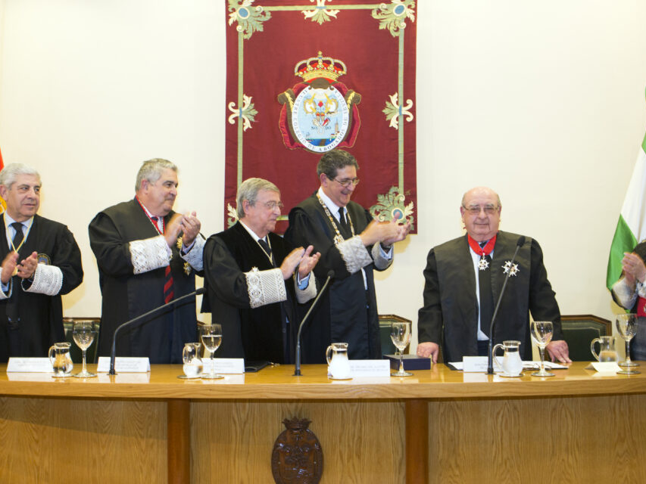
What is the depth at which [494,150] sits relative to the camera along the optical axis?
17.7 feet

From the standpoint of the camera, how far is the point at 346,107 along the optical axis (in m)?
5.35

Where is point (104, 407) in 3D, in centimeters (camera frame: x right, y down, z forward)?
(-85, 64, 274)

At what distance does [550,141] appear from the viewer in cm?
536

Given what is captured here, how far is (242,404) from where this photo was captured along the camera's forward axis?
2694 millimetres

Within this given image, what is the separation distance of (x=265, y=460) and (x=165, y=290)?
4.10 ft

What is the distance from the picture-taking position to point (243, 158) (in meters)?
5.36

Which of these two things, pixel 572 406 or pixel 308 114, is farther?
pixel 308 114

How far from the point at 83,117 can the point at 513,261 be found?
359 centimetres

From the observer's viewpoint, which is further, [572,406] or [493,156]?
[493,156]

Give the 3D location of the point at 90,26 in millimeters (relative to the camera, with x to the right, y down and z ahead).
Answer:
(-1835, -1700, 5597)

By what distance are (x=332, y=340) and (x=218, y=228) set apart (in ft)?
7.19

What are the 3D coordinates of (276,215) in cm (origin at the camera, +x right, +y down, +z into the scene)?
(-23, -13, 347)

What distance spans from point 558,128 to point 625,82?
605mm

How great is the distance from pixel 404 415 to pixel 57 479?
1.36 metres

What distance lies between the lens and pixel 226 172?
5344 mm

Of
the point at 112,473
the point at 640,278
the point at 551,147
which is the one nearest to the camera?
the point at 112,473

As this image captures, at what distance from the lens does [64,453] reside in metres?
2.75

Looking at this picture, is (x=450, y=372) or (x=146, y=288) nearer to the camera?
(x=450, y=372)

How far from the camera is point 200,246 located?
143 inches

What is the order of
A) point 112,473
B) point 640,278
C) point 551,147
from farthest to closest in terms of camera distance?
point 551,147, point 640,278, point 112,473

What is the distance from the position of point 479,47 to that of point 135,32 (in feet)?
8.74

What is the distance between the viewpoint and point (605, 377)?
2615 mm
